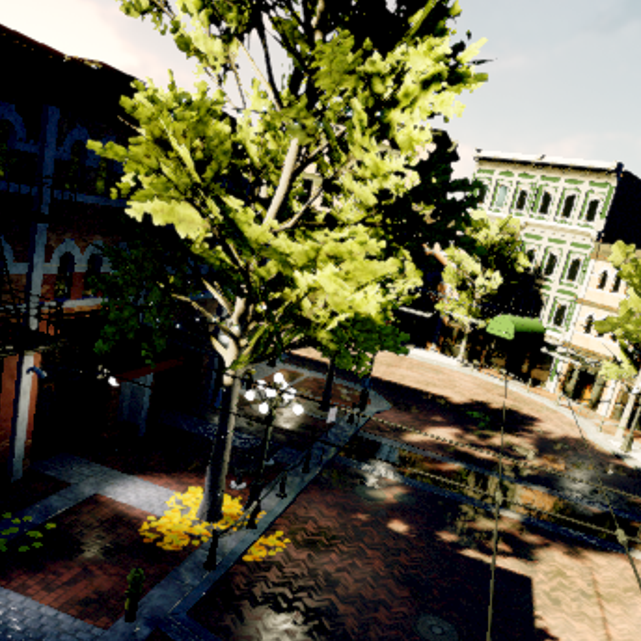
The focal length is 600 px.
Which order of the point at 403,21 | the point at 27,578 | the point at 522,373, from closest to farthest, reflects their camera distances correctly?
the point at 27,578, the point at 403,21, the point at 522,373

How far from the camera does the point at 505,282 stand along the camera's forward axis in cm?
3848

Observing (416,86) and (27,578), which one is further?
(27,578)

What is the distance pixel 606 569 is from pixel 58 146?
17414mm

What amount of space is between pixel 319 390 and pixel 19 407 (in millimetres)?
14884

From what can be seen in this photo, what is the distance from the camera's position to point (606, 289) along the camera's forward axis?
116 ft

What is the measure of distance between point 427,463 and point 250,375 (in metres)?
8.01

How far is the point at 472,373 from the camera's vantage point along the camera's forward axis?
1515 inches

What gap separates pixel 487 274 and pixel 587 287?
6330mm

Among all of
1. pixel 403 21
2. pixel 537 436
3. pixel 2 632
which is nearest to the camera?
pixel 2 632

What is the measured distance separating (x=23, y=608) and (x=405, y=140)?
10.1 metres

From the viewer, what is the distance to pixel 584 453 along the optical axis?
26229 millimetres

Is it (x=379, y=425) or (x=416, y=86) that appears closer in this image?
(x=416, y=86)

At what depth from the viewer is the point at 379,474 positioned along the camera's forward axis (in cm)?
1916

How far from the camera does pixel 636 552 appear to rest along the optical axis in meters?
17.2

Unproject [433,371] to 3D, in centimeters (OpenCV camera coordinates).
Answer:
(717, 336, 3696)

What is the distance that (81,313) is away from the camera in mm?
15251

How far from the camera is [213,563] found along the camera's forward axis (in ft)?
39.8

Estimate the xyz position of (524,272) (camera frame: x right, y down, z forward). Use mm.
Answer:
(13893, -3045, 39990)

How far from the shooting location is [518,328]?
35911mm

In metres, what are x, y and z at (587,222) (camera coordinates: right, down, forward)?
(16.78, -5.95, 36.97)

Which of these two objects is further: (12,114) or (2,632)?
(12,114)

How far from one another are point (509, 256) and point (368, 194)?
29.6 meters
